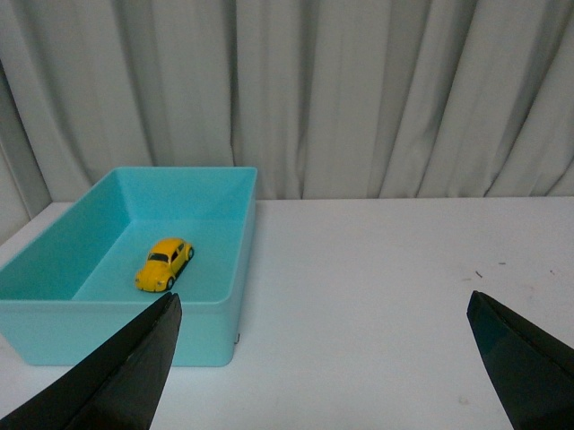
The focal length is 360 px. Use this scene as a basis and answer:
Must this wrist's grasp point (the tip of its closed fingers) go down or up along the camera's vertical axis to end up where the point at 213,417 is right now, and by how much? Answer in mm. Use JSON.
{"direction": "down", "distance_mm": 160}

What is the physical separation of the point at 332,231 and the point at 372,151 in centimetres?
15.3

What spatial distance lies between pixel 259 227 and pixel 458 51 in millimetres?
421

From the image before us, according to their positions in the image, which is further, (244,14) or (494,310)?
(244,14)

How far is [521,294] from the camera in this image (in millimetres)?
468

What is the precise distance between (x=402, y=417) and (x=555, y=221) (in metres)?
0.536

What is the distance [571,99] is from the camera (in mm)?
572

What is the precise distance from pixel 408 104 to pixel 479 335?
1.766ft

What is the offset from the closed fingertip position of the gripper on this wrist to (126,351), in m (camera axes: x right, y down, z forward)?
(-0.042, 0.006, -0.028)

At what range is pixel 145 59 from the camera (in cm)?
53.5

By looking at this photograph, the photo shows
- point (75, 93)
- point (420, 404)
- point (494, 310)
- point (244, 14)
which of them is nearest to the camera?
point (494, 310)

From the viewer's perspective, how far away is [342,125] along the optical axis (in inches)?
23.01

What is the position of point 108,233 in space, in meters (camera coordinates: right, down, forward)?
(-0.273, 0.020, 0.544)

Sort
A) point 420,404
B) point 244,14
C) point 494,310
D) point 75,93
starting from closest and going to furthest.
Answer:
1. point 494,310
2. point 420,404
3. point 244,14
4. point 75,93

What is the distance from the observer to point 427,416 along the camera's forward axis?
329 millimetres

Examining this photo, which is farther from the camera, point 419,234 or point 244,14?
point 419,234

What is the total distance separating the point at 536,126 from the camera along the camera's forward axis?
0.595 meters

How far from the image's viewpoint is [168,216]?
0.613 metres

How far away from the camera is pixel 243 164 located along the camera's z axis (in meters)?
0.618

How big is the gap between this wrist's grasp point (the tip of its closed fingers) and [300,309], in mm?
350

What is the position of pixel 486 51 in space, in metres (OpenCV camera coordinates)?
(0.296, -0.250, 0.525)

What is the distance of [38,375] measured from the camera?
1.193 ft

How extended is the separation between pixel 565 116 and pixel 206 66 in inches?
23.04

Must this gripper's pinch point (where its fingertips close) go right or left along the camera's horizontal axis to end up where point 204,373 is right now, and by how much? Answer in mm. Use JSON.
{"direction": "left", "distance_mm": 93}

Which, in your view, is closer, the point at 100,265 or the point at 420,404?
the point at 420,404

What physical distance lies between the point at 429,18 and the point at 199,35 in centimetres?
32.6

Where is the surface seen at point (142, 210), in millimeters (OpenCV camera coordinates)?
(-246, -16, 609)
